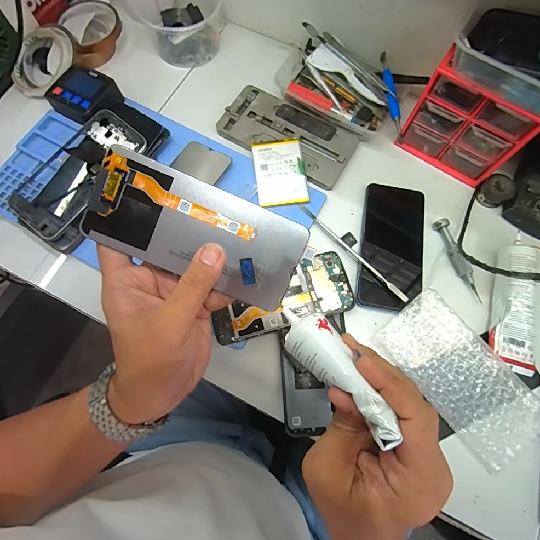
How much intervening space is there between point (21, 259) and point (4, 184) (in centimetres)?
10.0

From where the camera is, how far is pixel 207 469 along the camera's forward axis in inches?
13.53

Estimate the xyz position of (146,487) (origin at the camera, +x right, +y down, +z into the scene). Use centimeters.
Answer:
(-11.6, 20.5, 30.6)

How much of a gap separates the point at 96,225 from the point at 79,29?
1.313 feet

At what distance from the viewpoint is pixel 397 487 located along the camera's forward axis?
179mm

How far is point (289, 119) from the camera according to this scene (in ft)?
1.452

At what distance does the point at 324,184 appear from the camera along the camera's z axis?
0.416 m

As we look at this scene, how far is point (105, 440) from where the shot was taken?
0.249 metres

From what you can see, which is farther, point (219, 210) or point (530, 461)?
point (530, 461)

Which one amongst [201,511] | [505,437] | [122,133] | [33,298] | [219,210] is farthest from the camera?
[33,298]

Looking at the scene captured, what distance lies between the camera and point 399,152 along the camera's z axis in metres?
0.441

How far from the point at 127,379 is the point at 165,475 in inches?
6.68

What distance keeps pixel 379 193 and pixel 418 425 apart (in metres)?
0.304

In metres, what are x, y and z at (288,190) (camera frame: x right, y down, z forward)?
(0.024, -0.100, 0.406)

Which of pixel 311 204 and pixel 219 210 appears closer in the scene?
pixel 219 210

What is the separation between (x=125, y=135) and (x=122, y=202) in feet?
0.716

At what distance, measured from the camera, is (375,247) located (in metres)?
0.676

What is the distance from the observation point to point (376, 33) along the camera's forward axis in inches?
16.69

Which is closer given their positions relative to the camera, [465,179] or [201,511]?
[201,511]

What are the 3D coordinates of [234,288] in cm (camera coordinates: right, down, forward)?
(-2.7, 1.4, 24.6)

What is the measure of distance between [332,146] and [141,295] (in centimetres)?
32.3

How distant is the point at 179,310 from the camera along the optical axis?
211mm

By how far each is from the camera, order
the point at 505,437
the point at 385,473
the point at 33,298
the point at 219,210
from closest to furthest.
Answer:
the point at 385,473
the point at 219,210
the point at 505,437
the point at 33,298
